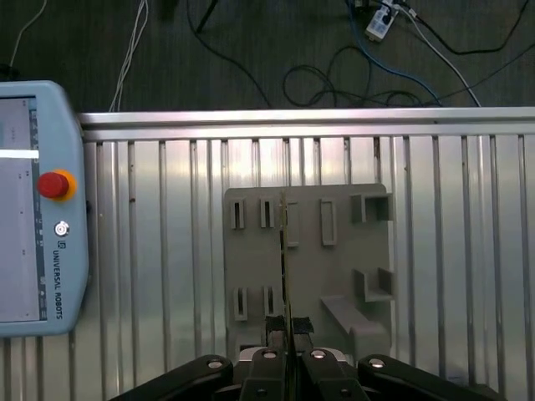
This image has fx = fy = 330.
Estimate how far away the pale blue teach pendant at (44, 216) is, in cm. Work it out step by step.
Real size ≈ 29.3 cm
Opposite edges: (44, 81), (44, 335)
Size in pixels = 335 - 81 = 254 px
Depth = focal length · real size / size in pixels = 330 · 29.3 / 254 = 38.1 cm
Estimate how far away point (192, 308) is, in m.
0.419
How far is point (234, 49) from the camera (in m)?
1.266
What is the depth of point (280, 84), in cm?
126.8
